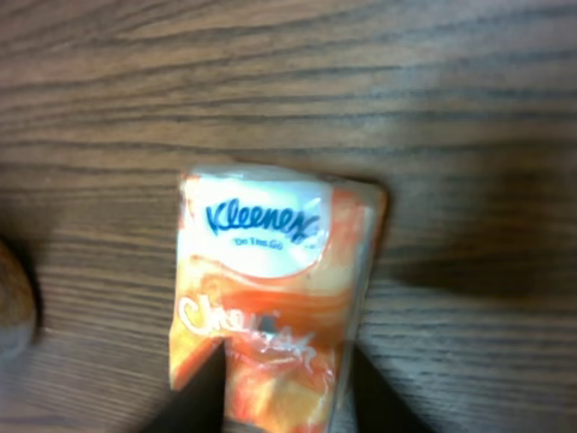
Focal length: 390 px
(1) what depth is point x=404, y=284 at
[cm] A rough figure will do.
Solution: ~11 cm.
(2) between point x=154, y=162 and point x=89, y=383 which is further from camera
Solution: Point x=89, y=383.
(3) Please determine how far apart point x=111, y=55 and point x=154, y=162 are. [cm] A rough figure will do.
Solution: ~4 cm.
(4) Estimate how far point x=283, y=21 lies from point x=321, y=312 in the physical scene. [cm] A rough figure will do.
Solution: ~8 cm.
